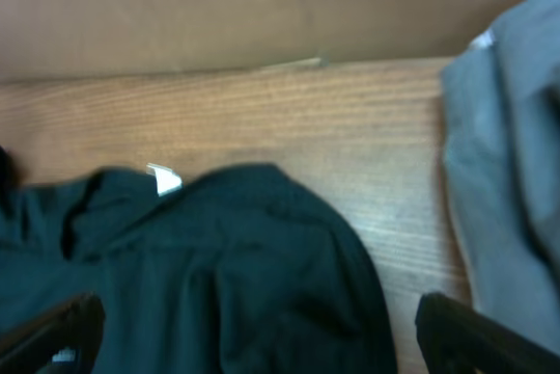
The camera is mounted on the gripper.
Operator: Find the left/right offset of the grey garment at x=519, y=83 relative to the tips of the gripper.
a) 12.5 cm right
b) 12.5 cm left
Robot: a
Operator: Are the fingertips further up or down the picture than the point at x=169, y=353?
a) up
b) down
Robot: a
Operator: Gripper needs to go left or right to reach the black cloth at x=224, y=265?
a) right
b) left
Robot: b
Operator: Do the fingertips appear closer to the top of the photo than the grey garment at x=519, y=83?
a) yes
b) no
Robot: b
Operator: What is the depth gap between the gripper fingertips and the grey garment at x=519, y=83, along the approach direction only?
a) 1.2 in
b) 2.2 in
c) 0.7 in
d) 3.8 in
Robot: d
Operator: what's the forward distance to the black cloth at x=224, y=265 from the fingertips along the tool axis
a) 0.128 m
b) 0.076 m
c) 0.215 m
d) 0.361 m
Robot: a
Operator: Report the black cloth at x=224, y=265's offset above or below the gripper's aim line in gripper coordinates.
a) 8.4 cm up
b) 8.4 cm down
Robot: b
